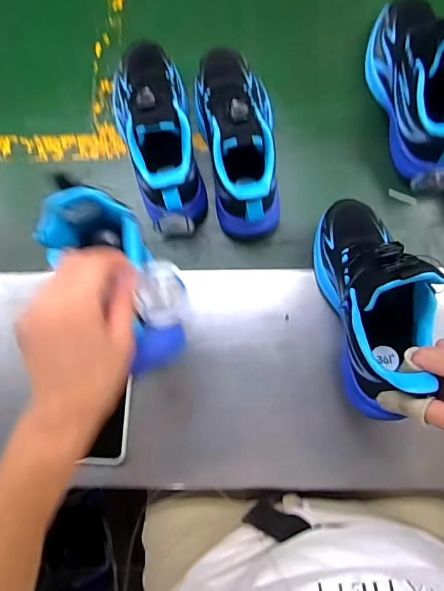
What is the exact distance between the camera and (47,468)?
274 mm

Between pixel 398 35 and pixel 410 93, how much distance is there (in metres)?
0.10

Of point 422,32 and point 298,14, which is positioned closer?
point 422,32

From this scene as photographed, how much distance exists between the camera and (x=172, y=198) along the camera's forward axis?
45.0cm

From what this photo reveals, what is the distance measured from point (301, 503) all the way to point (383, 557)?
0.437 ft

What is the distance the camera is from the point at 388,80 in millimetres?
520

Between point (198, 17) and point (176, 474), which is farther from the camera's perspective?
point (198, 17)

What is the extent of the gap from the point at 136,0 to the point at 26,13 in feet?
0.60

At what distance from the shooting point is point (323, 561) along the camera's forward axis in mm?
344

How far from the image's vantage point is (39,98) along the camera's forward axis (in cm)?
60.1

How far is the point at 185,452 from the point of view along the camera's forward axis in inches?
20.02

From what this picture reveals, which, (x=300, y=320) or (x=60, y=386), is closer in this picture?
(x=60, y=386)

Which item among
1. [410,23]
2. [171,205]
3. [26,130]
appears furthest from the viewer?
[26,130]

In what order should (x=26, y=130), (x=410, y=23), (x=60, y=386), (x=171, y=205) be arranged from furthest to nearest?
(x=26, y=130) > (x=410, y=23) > (x=171, y=205) > (x=60, y=386)

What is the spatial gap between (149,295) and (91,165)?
298mm

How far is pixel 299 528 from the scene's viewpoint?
411 millimetres

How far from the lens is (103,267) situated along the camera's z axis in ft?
0.97

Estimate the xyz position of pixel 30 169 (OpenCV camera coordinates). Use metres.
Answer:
(-0.247, -0.163, 0.566)

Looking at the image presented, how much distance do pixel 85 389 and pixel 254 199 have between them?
0.26 metres

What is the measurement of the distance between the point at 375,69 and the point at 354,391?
15.68 inches

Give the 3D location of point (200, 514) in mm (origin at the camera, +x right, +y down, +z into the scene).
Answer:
(-24, 248, 496)

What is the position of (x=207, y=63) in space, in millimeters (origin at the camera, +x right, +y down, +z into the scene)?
(-18, -277, 518)

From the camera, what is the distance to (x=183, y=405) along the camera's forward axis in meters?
0.51
